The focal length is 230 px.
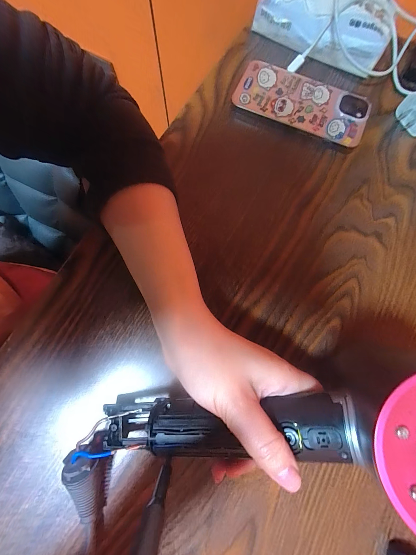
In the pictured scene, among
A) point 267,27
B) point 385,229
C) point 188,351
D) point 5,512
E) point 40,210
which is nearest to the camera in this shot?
point 188,351

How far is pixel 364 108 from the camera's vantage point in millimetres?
241

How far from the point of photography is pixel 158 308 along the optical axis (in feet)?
0.518

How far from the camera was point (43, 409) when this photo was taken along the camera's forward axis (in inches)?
7.27

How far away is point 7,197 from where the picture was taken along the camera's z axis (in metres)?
0.477

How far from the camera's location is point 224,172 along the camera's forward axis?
0.785 ft

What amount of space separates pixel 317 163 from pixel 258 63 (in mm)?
129

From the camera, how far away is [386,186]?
0.236 metres

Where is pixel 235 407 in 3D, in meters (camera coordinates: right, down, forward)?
(0.015, 0.073, 0.128)

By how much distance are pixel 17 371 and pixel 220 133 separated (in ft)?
0.972

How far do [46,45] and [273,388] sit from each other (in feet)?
0.910

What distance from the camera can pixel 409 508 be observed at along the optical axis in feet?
0.313

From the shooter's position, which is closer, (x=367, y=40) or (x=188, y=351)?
(x=188, y=351)

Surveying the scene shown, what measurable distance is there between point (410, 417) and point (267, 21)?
1.216 feet

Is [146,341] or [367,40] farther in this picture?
[367,40]

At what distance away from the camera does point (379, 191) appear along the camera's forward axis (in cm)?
23.5

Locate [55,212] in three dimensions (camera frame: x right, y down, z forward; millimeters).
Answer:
(-315, -134, 472)

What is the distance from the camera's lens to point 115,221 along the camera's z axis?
0.174 metres

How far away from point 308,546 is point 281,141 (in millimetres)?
353

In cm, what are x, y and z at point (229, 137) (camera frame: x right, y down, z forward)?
(2.4, -15.1, 24.8)

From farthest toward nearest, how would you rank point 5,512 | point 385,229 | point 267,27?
point 267,27 → point 385,229 → point 5,512

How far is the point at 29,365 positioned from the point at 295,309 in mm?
235

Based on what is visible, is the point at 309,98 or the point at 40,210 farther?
the point at 40,210
